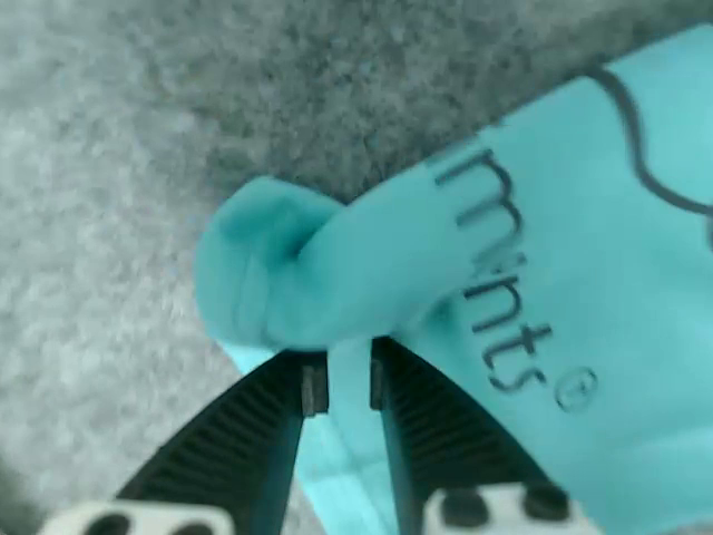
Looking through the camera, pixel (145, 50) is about 4 in away.
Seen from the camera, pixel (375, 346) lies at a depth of 5 in.
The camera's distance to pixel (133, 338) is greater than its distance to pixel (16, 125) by 1 in.
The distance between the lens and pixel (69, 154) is 4 in.
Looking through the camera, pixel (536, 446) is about 5 in away.
